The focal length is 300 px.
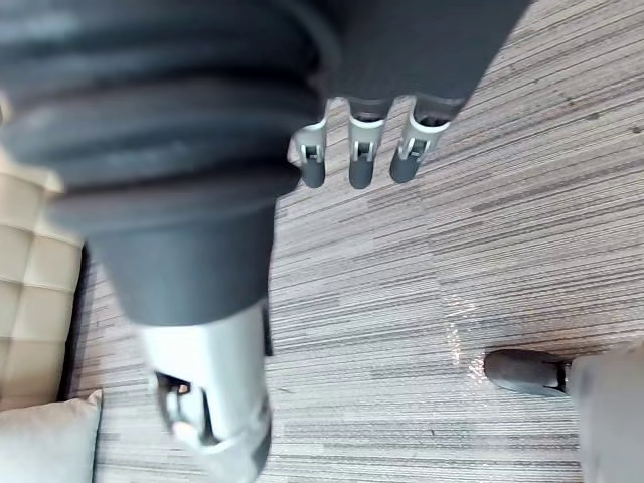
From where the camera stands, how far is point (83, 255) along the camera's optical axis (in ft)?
4.155

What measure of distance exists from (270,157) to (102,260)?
34 mm

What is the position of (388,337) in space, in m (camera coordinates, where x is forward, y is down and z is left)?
(0.607, 0.171, -0.151)

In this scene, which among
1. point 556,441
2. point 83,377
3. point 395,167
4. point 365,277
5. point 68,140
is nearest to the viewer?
point 68,140

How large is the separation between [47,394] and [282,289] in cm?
94.2

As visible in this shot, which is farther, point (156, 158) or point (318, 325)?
point (318, 325)

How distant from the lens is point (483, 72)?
0.200ft

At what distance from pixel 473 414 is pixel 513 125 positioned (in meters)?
0.516

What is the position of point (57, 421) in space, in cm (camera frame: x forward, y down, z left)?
(89.0, 50.3, 76.0)

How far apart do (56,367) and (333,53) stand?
1.416 metres

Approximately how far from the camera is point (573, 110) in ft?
1.664

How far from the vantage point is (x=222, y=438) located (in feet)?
0.299

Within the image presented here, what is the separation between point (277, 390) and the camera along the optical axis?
0.707 m

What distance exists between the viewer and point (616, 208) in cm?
44.5

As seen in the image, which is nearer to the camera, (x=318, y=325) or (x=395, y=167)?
(x=395, y=167)

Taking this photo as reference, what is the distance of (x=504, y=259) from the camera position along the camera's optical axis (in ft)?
1.660

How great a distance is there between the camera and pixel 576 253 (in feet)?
1.506

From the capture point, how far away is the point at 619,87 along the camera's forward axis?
18.92 inches

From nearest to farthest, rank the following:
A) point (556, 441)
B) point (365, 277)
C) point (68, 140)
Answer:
point (68, 140) < point (556, 441) < point (365, 277)

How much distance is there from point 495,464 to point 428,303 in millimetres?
274

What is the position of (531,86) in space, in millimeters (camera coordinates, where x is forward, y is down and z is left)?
(552, -304, -400)

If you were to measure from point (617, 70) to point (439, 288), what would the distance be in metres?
0.464

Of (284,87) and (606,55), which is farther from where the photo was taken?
(606,55)
